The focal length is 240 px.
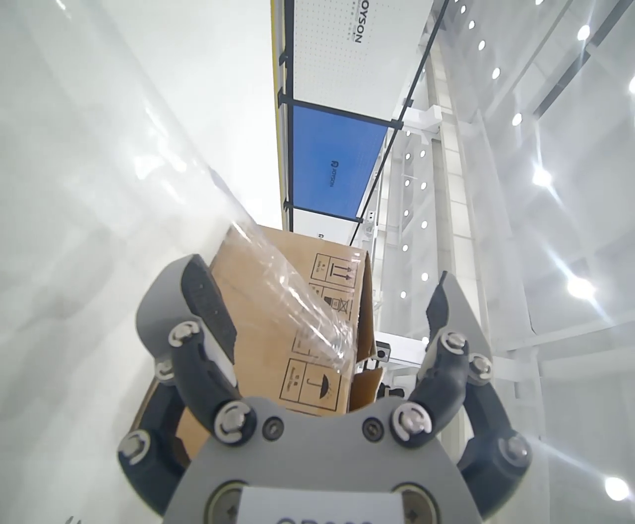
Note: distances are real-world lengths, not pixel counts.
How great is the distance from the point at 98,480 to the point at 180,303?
0.580ft

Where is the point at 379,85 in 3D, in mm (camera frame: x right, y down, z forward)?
(446, -1430, 1871)

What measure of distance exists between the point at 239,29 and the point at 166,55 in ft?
0.340

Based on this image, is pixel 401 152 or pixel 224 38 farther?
pixel 401 152

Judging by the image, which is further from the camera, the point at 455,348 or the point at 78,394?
the point at 78,394

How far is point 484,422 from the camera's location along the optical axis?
0.068 meters

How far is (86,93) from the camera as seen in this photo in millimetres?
95

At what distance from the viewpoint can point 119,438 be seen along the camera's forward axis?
0.158 meters

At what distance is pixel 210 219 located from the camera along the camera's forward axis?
0.228m

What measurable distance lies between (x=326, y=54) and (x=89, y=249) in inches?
90.17

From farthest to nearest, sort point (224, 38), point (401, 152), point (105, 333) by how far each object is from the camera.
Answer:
1. point (401, 152)
2. point (224, 38)
3. point (105, 333)

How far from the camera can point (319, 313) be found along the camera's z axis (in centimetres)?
23.2

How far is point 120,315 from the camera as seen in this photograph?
0.144 metres

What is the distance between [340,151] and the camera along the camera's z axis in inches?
97.26

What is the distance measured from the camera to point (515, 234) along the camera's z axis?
15.890ft

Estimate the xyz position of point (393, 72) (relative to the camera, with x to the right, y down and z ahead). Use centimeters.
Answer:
(53.5, -146.1, 176.7)

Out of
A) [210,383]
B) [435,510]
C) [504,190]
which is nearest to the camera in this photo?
[435,510]

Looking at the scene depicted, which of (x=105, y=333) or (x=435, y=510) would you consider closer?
(x=435, y=510)

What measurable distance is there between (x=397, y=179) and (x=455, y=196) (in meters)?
2.171

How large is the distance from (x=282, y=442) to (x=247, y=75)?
0.297 meters

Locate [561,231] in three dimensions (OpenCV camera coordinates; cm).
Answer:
(413.7, -52.2, 388.3)

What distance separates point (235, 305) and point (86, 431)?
128mm

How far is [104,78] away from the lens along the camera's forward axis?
10.1cm
